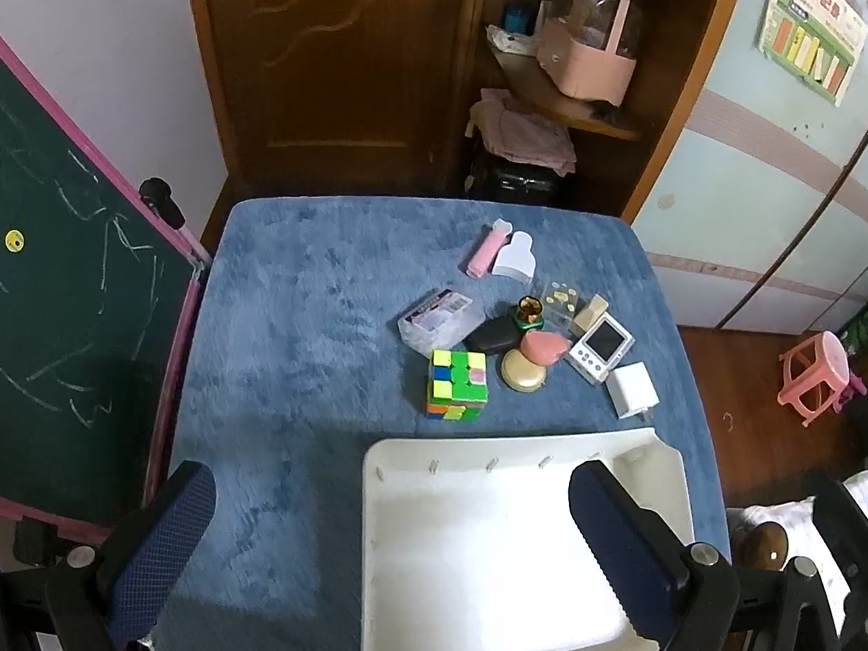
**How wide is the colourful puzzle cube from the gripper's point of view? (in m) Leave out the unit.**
0.058

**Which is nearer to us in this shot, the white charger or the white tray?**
white tray

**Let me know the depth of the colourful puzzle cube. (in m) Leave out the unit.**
0.405

